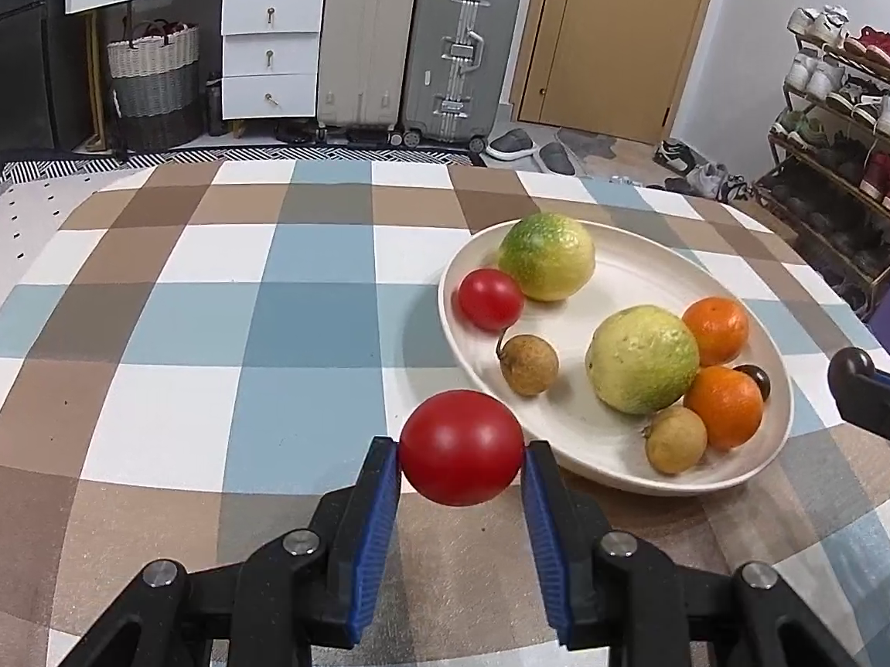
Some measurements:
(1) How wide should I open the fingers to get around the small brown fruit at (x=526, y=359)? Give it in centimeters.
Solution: 2.4 centimeters
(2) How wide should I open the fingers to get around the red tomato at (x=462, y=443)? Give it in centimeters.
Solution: 3.0 centimeters
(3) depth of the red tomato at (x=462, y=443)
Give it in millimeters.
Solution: 110 millimeters
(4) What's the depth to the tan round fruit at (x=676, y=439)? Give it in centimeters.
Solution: 17.5 centimeters
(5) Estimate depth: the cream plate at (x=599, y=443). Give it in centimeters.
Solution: 19.7 centimeters
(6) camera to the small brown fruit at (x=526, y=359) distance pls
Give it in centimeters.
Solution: 19.9 centimeters
